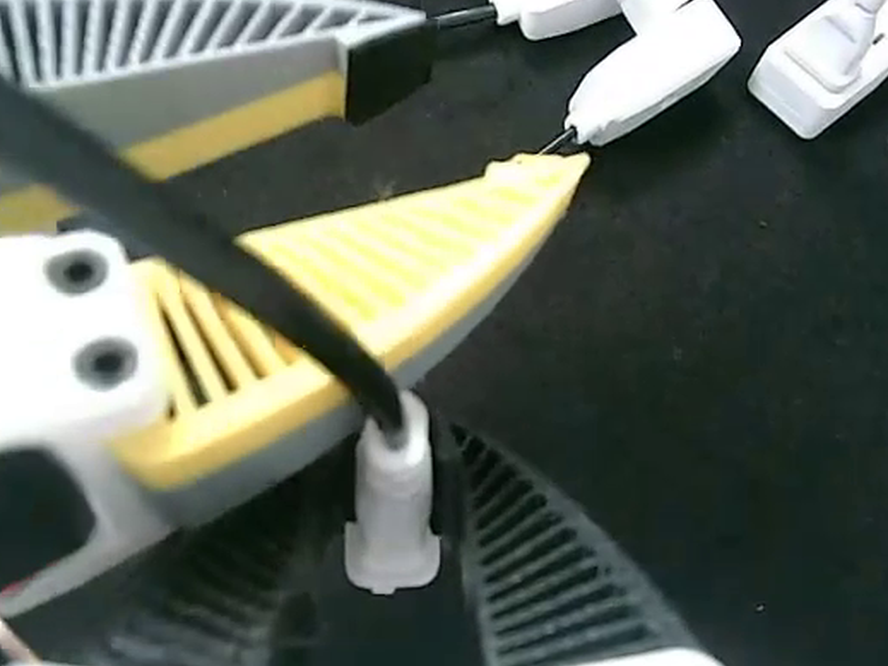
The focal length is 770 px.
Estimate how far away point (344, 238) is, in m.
0.091
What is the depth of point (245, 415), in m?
0.073
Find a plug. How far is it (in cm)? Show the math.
Position in the image: (390, 528)
Edge pixels: (355, 493), (432, 493)
Span in pixels = 432 − 355 = 77 px
Physical span ≈ 1.1 cm
Depth = focal length × physical span ÷ span in pixels = 770 × 1.1 ÷ 77 = 11.0 cm
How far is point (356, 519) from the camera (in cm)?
11.9
